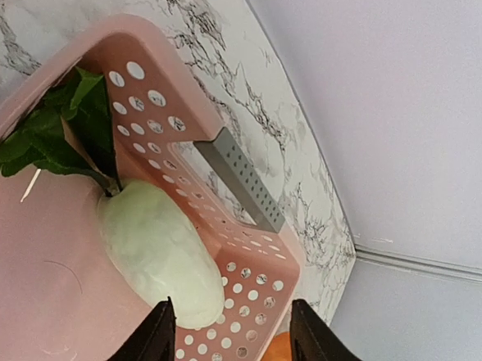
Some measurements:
### remaining end effector advance to the white oblong vegetable? Round it.
2 in

### Straight-line distance, gripper fingertips to the pink basket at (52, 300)? Round it.
5 in

### Should you shift left or right to be lined up with the white oblong vegetable?
Left

